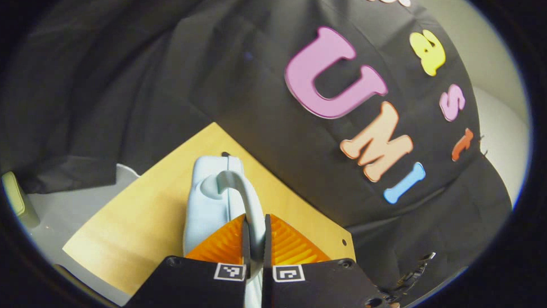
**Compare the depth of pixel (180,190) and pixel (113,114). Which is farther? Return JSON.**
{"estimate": "pixel (113,114)"}

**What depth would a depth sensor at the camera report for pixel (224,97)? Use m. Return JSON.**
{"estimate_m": 0.631}

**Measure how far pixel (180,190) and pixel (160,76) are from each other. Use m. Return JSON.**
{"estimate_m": 0.531}

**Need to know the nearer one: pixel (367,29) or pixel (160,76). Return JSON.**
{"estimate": "pixel (367,29)"}

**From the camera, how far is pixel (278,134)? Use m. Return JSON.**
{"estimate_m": 0.684}

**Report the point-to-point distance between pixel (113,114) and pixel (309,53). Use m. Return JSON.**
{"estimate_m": 0.808}

